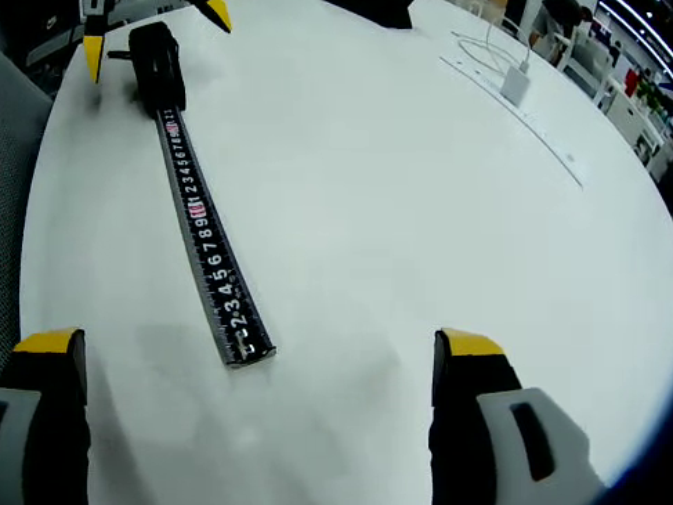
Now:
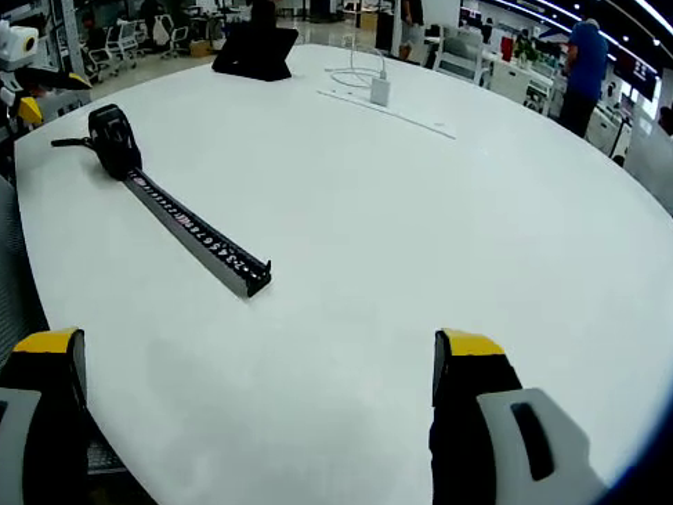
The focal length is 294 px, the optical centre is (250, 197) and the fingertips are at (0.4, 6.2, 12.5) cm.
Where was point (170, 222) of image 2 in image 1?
[179, 186]
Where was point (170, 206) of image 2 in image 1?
[188, 165]
